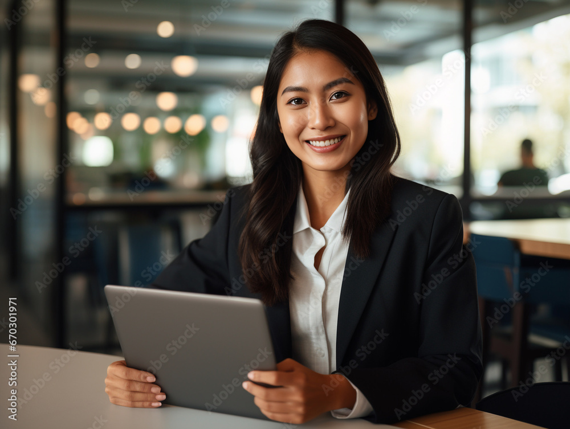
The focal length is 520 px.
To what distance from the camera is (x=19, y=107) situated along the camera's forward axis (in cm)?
398

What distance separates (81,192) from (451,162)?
2.88 metres

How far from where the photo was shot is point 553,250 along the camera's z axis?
234 centimetres

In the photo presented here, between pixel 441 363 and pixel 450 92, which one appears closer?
pixel 441 363

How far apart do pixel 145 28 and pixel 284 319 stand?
2958 millimetres

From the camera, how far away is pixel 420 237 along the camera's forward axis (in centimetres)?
126

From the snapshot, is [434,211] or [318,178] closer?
[434,211]

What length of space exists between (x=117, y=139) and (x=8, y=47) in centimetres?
139

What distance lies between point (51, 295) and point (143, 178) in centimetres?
102

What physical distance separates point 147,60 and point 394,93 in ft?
6.09

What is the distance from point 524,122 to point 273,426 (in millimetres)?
4127

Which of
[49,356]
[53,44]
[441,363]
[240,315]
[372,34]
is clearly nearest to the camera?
[240,315]

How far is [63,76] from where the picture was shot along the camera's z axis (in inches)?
135

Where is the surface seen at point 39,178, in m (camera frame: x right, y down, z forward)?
(-1.69, -0.25, 3.55)

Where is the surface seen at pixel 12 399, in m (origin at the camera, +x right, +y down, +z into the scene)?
(-0.56, 0.38, 1.07)

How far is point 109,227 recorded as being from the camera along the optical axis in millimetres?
3604

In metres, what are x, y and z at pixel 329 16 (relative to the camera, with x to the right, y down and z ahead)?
(0.35, -1.58, 4.12)

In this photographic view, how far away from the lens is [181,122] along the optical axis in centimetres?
370

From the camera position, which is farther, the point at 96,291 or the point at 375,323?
the point at 96,291

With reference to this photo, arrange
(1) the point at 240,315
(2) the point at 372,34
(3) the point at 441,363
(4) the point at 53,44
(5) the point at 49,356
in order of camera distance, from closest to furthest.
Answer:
(1) the point at 240,315 < (3) the point at 441,363 < (5) the point at 49,356 < (4) the point at 53,44 < (2) the point at 372,34

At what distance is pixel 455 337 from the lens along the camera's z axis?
1.14m

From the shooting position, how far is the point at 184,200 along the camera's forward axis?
373 centimetres

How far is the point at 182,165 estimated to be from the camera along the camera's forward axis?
3.73 metres
